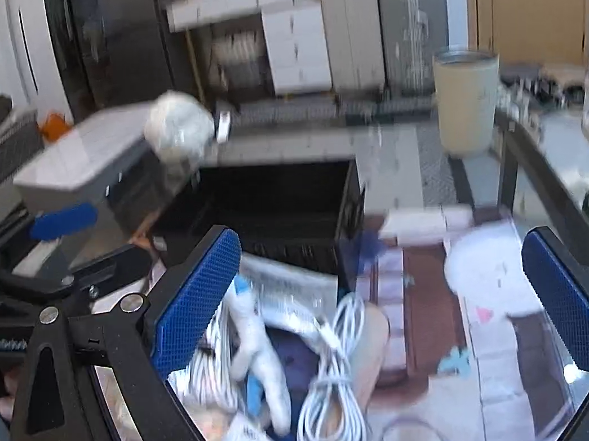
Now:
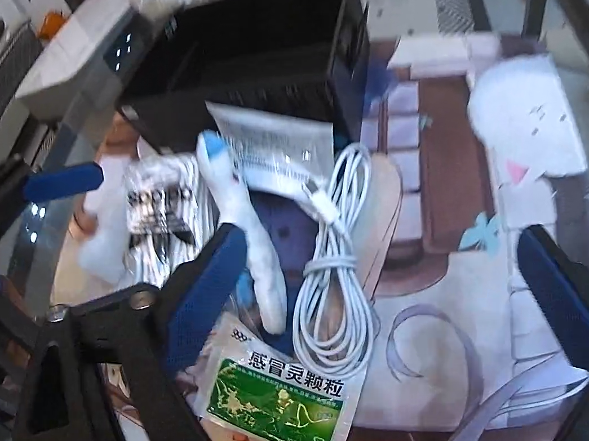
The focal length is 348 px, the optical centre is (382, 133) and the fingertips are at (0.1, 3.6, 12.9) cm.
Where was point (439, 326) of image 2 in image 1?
[422, 431]
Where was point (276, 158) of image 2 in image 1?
[287, 302]
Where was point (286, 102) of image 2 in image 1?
[301, 258]
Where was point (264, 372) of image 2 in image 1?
out of view
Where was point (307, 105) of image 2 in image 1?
[317, 261]
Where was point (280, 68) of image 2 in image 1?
[299, 232]
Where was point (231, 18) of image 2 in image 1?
[247, 181]
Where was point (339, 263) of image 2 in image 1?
[339, 380]
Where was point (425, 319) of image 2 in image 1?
[410, 425]
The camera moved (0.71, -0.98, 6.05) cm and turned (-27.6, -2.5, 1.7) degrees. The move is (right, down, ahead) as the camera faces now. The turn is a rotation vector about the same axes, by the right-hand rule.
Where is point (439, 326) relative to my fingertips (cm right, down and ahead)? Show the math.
In image 1: (422, 431)
Lens distortion: too large to triangulate
Depth ≈ 15.9 cm
Right of the camera ≈ 3.0 cm
Down from the camera ≈ 10.1 cm
From the fingertips = (right, down, depth) − fingertips = (3.0, 10.1, 15.9) − (0.1, 3.6, 12.9) = (2.9, 6.5, 3.0) cm
Between the fingers? no
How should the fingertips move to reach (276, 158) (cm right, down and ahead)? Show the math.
In image 1: (287, 302)
Lens distortion: too large to triangulate
Depth ≈ 20.7 cm
Right of the camera ≈ -6.5 cm
Down from the camera ≈ 1.5 cm
From the fingertips = (right, down, depth) − fingertips = (-6.5, 1.5, 20.7) − (0.1, 3.6, 12.9) = (-6.6, -2.1, 7.8) cm
Between the fingers? no
